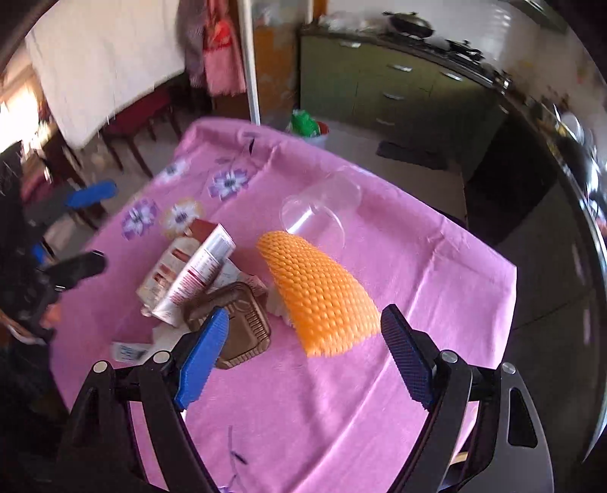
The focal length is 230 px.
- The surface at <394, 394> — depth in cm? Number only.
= 18.4
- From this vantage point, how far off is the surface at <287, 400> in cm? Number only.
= 18.5
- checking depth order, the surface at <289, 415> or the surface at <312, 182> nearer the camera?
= surface at <289, 415>
